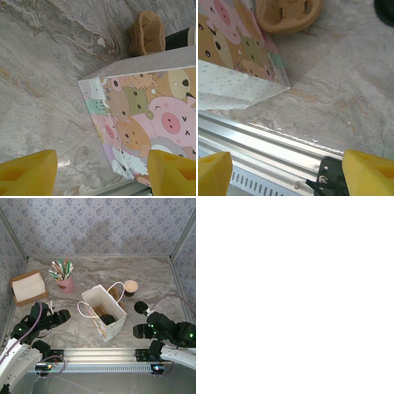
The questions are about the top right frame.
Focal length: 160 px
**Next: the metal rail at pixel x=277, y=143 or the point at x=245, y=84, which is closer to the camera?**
point at x=245, y=84

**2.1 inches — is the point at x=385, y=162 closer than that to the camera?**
nope

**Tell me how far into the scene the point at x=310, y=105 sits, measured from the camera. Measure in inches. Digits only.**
11.0

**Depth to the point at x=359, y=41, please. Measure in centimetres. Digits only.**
26.1

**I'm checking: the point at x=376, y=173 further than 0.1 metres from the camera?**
nope

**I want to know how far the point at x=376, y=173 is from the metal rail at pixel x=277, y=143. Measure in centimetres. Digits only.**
24.4

